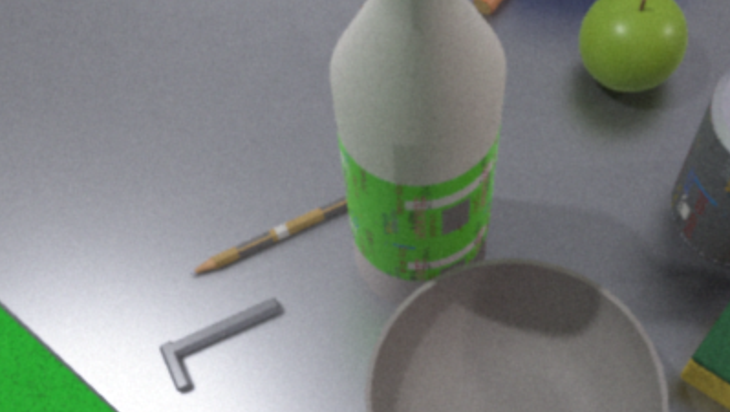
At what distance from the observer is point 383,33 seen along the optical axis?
45.3cm

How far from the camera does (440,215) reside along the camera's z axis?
0.543 metres

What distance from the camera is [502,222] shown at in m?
0.670

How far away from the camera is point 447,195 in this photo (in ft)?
1.729

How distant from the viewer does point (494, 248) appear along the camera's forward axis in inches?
26.08

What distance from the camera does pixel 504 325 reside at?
629 millimetres

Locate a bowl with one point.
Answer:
(516, 401)

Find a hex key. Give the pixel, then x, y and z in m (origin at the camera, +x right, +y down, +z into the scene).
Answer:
(209, 336), at (-0.088, 0.074, 0.638)
